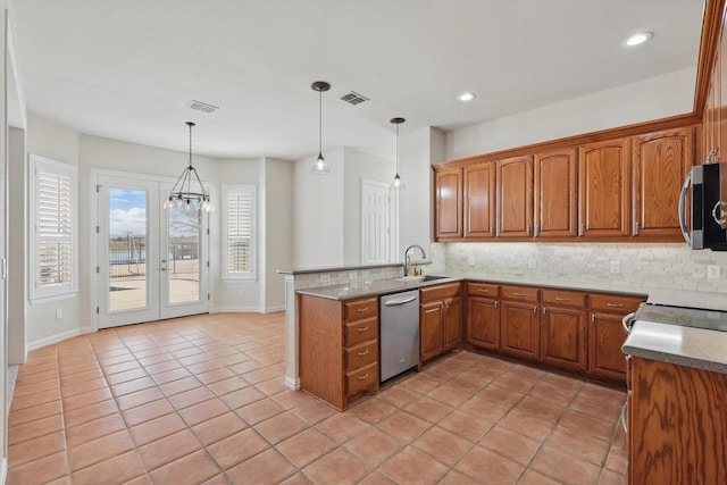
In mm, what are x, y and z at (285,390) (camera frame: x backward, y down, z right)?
(-3092, 1335, -703)

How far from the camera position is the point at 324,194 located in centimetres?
606

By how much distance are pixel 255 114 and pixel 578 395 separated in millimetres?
4447

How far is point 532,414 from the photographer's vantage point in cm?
263

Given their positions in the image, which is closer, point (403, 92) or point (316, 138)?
point (403, 92)

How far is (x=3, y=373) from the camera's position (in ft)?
6.38

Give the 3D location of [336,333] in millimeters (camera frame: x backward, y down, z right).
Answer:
(-2762, 734, -216)

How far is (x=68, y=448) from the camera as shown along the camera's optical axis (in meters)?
2.24

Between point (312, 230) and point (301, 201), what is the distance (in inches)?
25.7

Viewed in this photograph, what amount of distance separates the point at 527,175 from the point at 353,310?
248cm

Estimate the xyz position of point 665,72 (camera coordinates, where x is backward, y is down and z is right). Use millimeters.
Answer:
(-3102, -1545, 2734)

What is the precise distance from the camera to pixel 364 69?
121 inches

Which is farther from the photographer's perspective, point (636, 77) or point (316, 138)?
point (316, 138)

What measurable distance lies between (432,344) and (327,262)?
2825 millimetres

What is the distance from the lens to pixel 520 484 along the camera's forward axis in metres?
1.89

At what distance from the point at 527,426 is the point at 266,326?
393 cm

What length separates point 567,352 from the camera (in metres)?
3.28

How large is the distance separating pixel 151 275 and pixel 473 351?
503 cm

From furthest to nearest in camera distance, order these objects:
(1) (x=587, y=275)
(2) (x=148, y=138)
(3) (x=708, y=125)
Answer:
(2) (x=148, y=138)
(1) (x=587, y=275)
(3) (x=708, y=125)

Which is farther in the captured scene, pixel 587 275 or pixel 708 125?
pixel 587 275

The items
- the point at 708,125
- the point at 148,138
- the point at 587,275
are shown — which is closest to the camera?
the point at 708,125

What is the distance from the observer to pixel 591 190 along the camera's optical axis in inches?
132

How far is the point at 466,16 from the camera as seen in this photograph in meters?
2.34
